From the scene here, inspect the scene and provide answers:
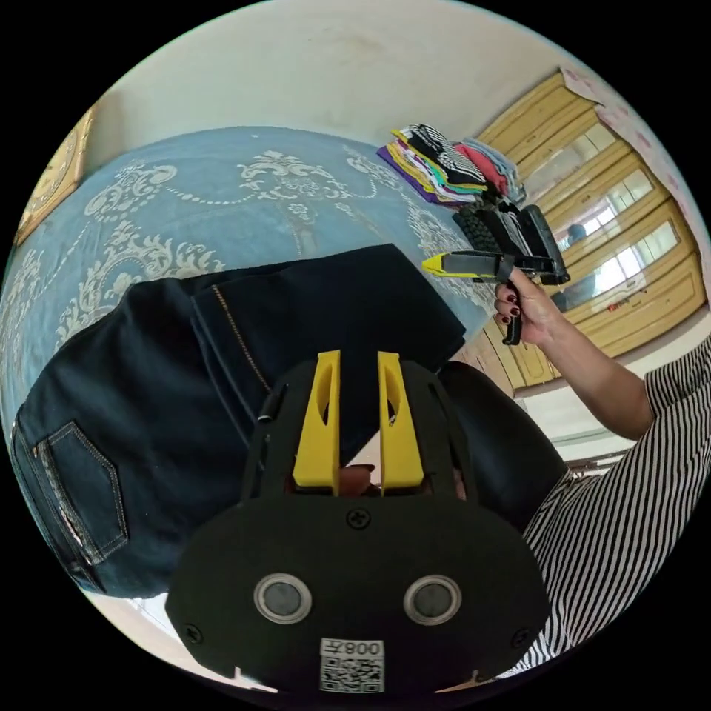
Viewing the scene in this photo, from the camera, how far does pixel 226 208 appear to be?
32.8 cm

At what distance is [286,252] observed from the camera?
366 mm

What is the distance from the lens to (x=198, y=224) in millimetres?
290

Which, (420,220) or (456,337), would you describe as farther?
(420,220)

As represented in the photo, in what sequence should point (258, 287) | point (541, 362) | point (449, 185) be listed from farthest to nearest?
point (541, 362) > point (449, 185) > point (258, 287)

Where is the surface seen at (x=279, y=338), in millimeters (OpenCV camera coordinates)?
(-106, -32, 266)

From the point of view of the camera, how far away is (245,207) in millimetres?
352

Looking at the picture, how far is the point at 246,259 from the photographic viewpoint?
1.055ft

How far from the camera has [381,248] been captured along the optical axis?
436 mm

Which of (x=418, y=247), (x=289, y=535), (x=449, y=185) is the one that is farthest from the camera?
(x=449, y=185)

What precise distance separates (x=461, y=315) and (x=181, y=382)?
65.4cm

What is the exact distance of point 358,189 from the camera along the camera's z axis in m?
0.573

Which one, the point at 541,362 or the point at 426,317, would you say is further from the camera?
the point at 541,362

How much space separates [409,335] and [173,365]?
371mm

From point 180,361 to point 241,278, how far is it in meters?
0.146

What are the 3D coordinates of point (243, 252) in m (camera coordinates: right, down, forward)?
(-0.216, -0.207, 0.322)

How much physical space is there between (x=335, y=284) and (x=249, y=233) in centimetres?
22.1

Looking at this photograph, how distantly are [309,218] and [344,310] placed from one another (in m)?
0.293

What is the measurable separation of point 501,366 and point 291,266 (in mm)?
2367

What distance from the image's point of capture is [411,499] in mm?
51

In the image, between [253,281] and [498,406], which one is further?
[498,406]

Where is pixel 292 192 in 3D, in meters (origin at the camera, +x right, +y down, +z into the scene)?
(-0.179, -0.457, 0.430)

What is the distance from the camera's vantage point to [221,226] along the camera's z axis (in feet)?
1.025
